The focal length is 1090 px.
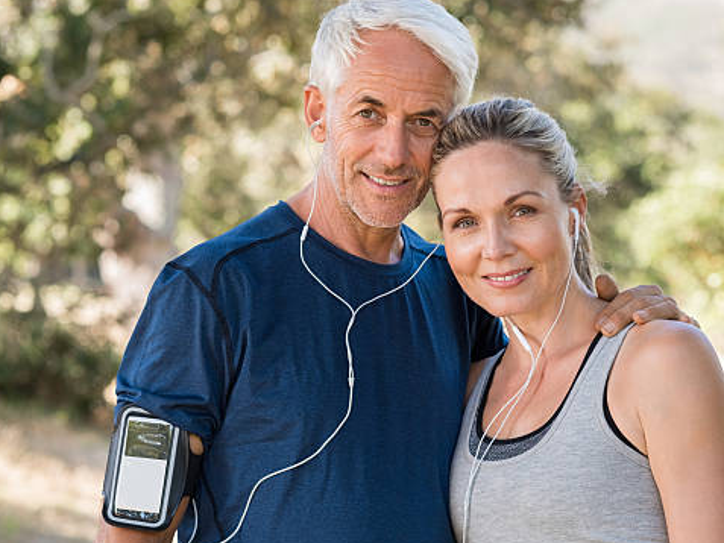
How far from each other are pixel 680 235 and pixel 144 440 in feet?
42.5

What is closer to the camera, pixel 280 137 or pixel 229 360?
pixel 229 360

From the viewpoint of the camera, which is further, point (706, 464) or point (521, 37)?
point (521, 37)

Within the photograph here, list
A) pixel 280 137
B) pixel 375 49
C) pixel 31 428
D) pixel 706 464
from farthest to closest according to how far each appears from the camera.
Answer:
pixel 280 137 > pixel 31 428 > pixel 375 49 > pixel 706 464

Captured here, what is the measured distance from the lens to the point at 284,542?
2408mm

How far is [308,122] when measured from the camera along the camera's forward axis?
2.91m

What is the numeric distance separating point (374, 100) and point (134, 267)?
13860 millimetres

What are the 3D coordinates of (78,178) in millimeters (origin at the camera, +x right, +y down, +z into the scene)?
(-3032, -998, 11522)

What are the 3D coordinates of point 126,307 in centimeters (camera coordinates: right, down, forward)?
(-307, 46, 1407)

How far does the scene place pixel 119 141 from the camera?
471 inches

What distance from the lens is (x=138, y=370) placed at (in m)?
2.40

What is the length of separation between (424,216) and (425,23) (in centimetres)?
1859

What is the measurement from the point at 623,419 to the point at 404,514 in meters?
0.55

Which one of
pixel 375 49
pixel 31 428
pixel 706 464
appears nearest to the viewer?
pixel 706 464

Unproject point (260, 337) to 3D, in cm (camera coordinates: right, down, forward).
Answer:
(-23, 15, 246)

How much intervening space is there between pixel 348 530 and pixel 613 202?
21484mm

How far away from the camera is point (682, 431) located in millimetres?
2263

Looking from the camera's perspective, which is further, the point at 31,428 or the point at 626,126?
the point at 626,126

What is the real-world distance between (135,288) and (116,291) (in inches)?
15.9

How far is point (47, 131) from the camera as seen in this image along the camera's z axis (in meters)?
10.2

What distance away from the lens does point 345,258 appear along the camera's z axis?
2.69m

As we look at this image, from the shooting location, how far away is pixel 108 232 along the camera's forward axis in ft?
49.4

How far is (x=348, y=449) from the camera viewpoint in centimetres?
247
